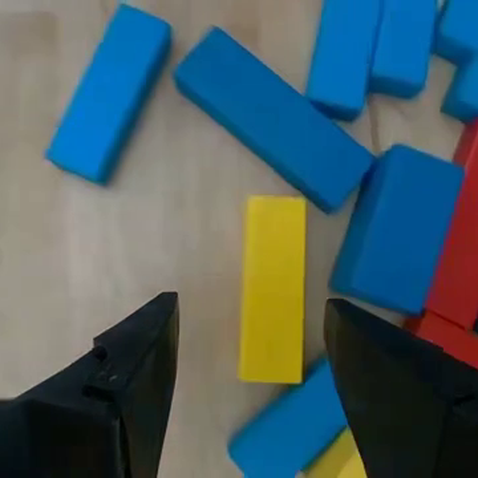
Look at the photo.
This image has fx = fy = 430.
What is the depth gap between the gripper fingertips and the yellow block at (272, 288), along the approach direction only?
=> 5.8 centimeters
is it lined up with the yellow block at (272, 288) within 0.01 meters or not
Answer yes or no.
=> no
